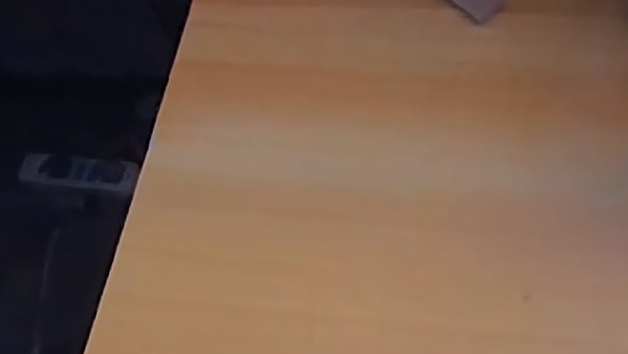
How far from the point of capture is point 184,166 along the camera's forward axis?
0.434 meters

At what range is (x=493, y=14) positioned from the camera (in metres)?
0.463

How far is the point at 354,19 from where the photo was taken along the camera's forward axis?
19.24 inches

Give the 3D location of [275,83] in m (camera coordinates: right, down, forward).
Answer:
(-0.026, -0.068, 0.470)

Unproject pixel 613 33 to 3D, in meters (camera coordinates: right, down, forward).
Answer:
(0.224, -0.108, 0.442)

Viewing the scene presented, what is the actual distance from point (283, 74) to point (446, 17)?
132 millimetres

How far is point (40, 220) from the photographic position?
0.941m

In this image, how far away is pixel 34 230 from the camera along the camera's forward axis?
3.086 feet

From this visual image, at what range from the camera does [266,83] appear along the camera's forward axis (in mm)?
469

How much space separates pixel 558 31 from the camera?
0.452 metres

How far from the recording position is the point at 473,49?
45.7 cm

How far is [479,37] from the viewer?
45.8 cm

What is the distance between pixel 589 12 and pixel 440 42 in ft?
0.386

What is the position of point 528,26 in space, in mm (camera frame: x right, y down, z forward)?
(164, -115, 459)
